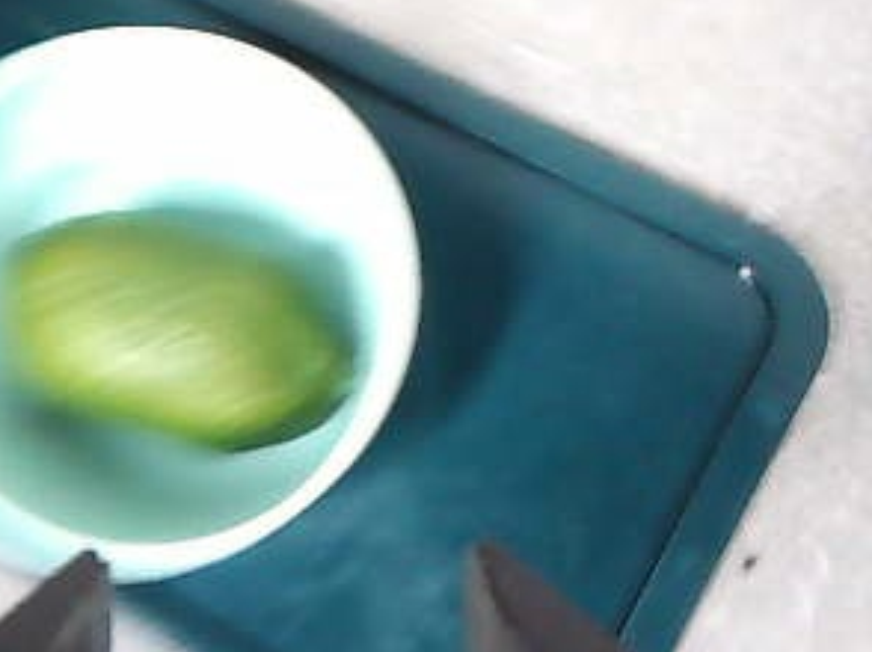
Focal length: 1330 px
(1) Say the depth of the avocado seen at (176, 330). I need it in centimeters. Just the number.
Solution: 28.7
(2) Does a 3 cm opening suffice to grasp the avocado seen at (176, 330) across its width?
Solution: no
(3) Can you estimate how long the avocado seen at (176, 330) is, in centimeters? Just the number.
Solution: 8.0
